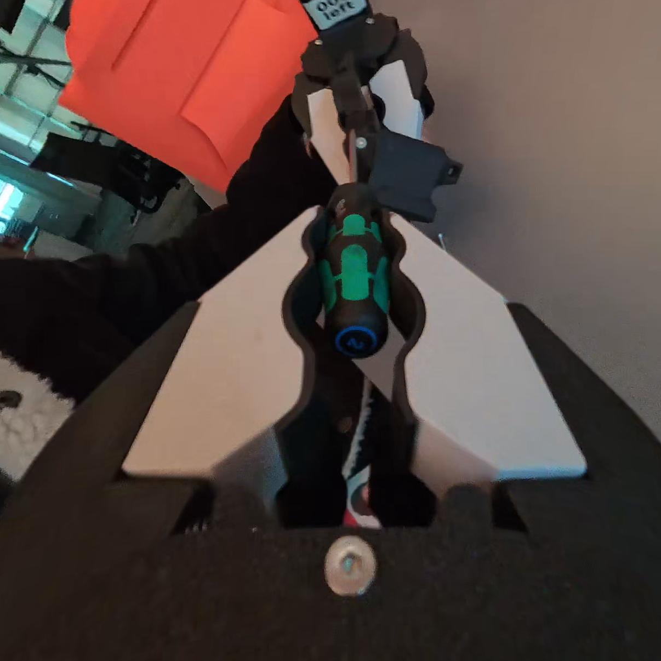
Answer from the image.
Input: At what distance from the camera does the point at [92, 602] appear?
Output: I'd say 0.054 m.
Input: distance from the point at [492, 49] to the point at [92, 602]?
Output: Close to 0.449 m.
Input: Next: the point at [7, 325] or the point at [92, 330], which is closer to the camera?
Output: The point at [7, 325] is in front.
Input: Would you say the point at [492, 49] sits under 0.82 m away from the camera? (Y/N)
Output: Y
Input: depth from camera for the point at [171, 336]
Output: Approximately 0.090 m.
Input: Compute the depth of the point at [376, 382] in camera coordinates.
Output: Approximately 0.338 m.
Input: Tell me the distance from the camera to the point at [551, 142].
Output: Close to 0.280 m.
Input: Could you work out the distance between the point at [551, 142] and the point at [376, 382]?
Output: Approximately 0.213 m.
